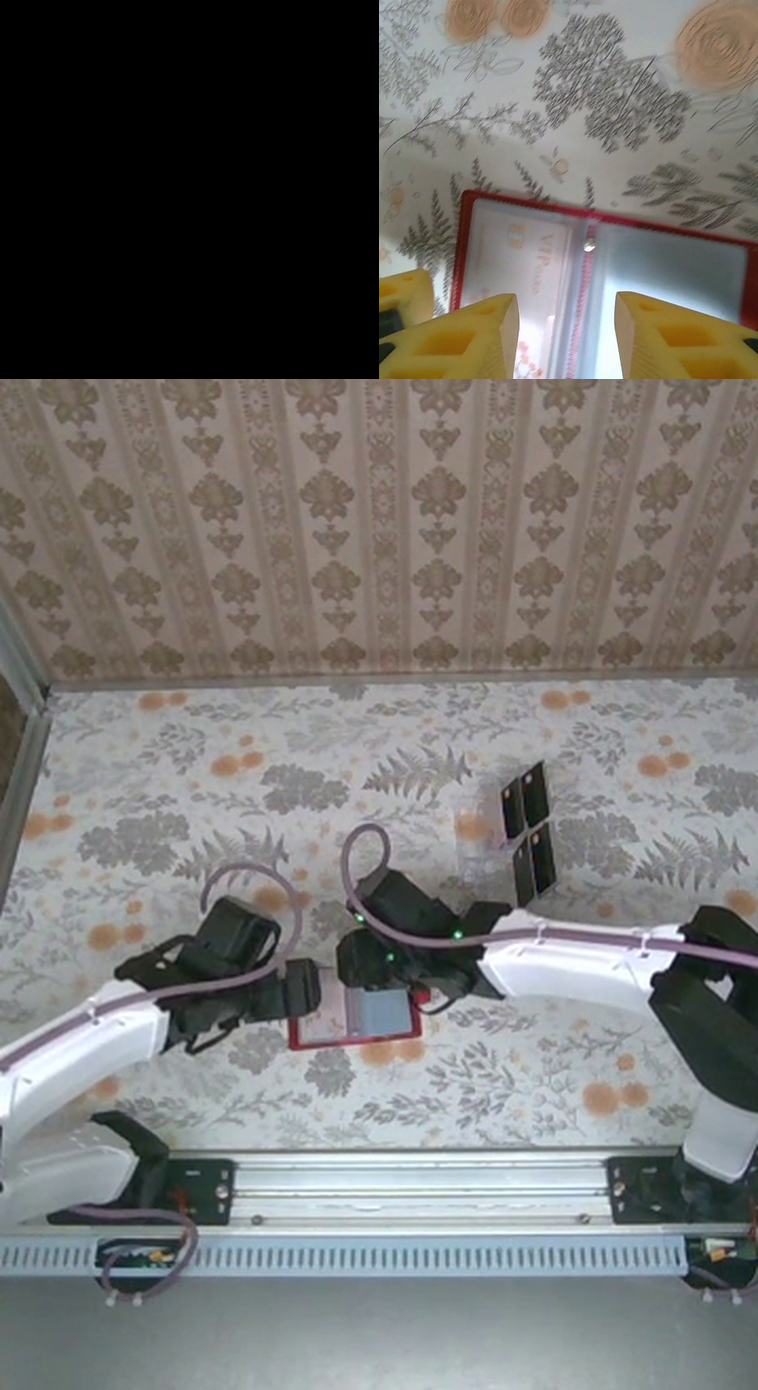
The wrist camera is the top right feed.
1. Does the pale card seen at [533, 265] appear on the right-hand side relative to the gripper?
No
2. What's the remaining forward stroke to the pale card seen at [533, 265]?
54mm
